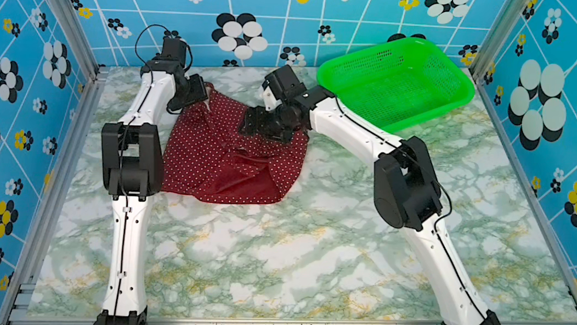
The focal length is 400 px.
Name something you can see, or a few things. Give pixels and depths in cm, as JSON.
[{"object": "green plastic basket", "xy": [396, 84], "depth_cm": 118.6}]
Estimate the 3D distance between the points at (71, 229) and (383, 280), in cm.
69.8
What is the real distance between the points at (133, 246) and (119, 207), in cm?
7.0
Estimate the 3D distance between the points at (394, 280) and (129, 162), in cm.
59.0
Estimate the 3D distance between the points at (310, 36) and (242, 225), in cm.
57.5
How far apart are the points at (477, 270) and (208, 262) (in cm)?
57.4
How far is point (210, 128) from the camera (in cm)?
106.9
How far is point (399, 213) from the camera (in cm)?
62.3
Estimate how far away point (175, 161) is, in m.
1.004
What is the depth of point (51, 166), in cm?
105.9
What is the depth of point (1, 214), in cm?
85.3
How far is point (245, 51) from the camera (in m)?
1.224
